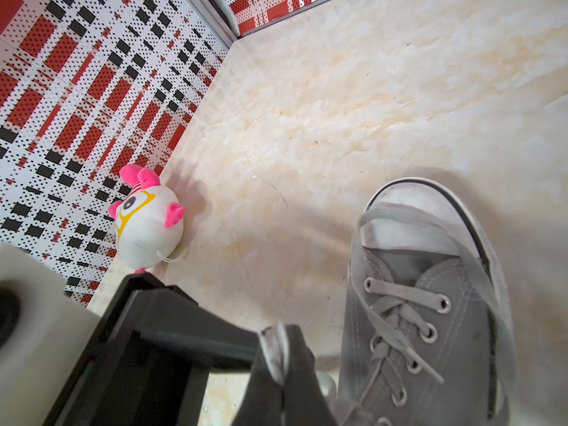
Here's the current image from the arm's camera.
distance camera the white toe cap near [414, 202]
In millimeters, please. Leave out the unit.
158
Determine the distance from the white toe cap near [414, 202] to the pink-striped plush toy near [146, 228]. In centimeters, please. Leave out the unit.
32.9
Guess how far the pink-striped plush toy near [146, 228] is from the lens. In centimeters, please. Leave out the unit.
33.2
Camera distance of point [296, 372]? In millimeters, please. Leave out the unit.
73
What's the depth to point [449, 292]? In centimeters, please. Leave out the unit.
13.1
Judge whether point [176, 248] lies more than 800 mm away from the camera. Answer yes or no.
no
